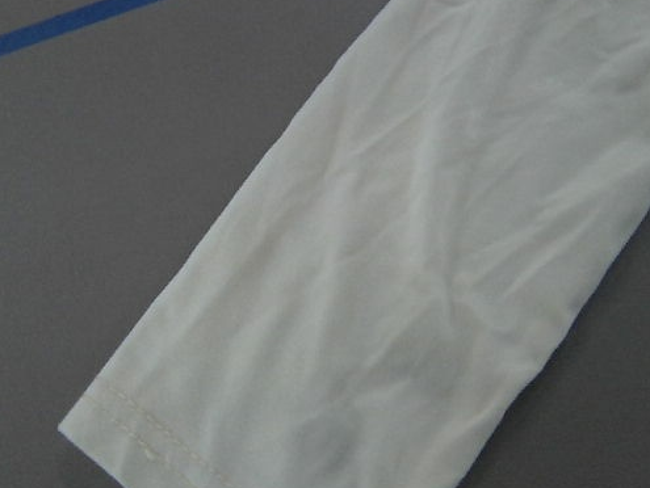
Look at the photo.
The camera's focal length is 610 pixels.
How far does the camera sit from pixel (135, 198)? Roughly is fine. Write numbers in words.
twenty-one centimetres
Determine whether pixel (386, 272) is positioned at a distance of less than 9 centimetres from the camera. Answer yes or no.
no
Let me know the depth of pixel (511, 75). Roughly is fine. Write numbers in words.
twenty-one centimetres
